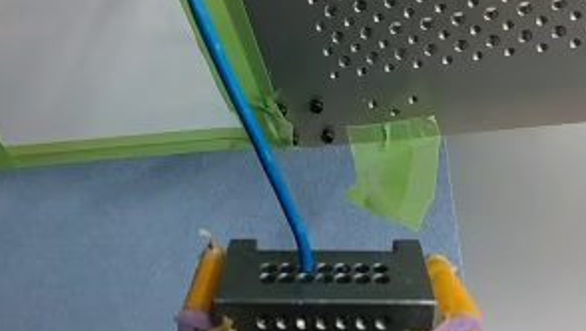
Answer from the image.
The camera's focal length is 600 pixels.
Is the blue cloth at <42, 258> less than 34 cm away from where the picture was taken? Nope
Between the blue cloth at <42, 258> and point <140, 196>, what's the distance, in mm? Approximately 141 mm
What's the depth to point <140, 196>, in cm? Approximately 64.7 cm
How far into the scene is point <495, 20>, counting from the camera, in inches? Approximately 15.1 in
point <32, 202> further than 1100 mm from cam Nope
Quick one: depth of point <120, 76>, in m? Approximately 0.485 m
